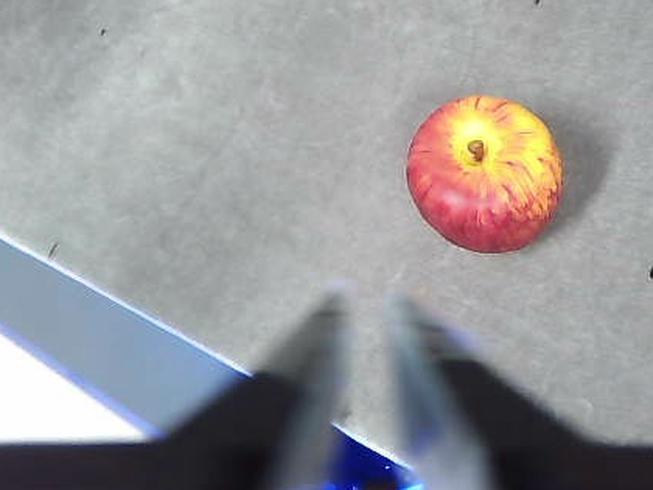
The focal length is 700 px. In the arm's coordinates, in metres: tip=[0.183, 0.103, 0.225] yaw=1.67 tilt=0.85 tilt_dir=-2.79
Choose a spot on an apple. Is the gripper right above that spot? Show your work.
Apple: at (484, 164)
Where the gripper would land: (494, 426)
Error right in the image ≈ 0.009 m
Error up in the image ≈ 0.102 m
Image right, in the arm's axes = (cos(yaw), sin(yaw)) = (cos(1.67), sin(1.67)) = (-0.099, 0.995)
Image up, in the arm's axes = (-sin(yaw), cos(yaw)) = (-0.995, -0.099)
Move = error right × image right + error up × image up = 0.009 × (-0.099, 0.995) + 0.102 × (-0.995, -0.099) = (-0.102, -0.001) m
Target = tip + move = (0.183, 0.103) + (-0.102, -0.001) = (0.081, 0.102) m
Distance to move = √((-0.102)² + (-0.001)²) = 0.102 m
Lined up (within 0.02 m)? 0.102 ≥ 0.02, so no
